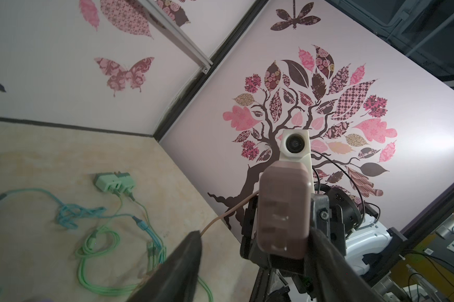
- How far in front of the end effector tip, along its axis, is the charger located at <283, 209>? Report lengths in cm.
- 0.5 cm
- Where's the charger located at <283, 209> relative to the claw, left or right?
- right
